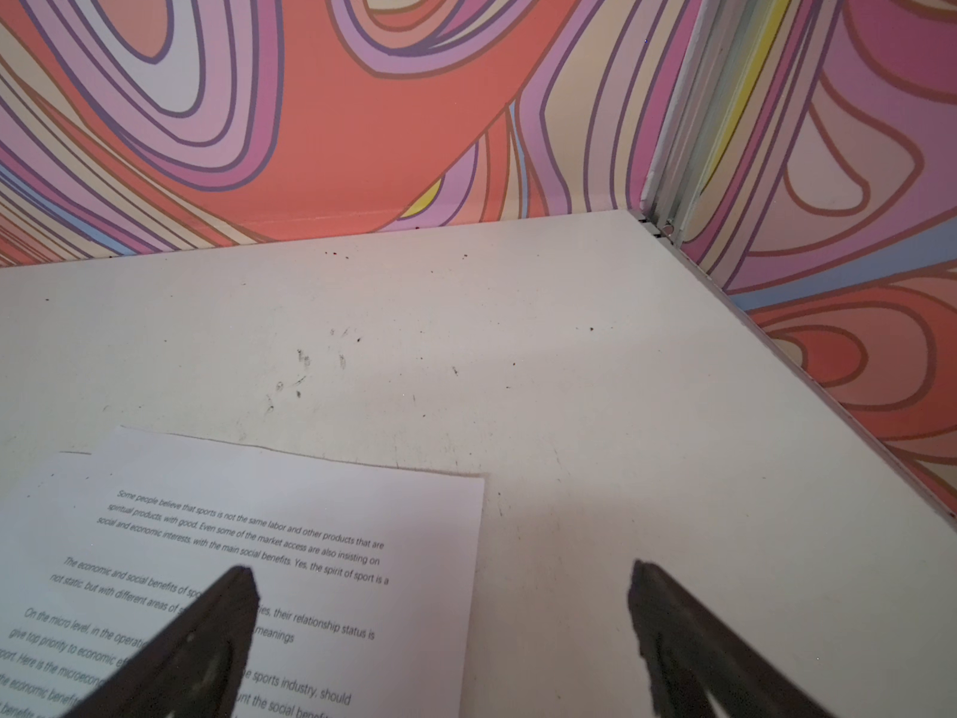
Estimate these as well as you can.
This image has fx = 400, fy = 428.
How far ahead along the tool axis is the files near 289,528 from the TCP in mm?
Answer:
72 millimetres
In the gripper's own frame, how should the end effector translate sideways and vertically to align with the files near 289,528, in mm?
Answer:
67 millimetres left / 63 millimetres down
